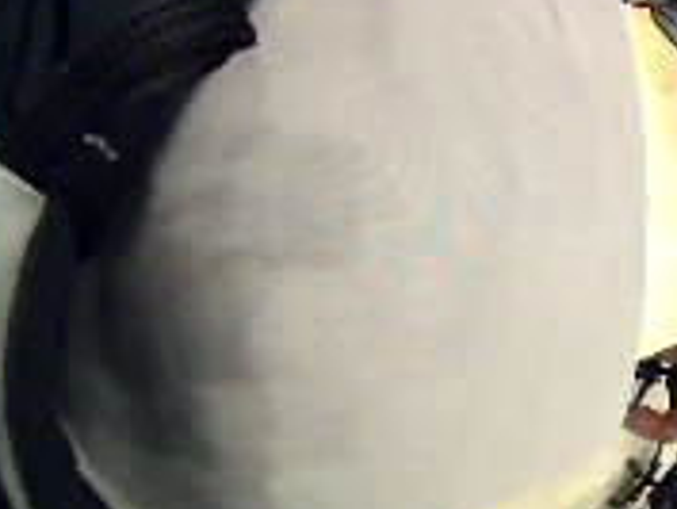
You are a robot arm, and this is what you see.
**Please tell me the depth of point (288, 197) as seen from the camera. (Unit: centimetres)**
9.5 centimetres

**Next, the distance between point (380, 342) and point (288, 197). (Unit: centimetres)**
5.6 centimetres

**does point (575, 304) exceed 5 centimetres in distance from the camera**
yes

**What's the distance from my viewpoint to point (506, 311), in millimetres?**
103 millimetres

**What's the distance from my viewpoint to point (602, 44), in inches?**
4.2 inches

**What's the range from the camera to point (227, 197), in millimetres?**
93 millimetres

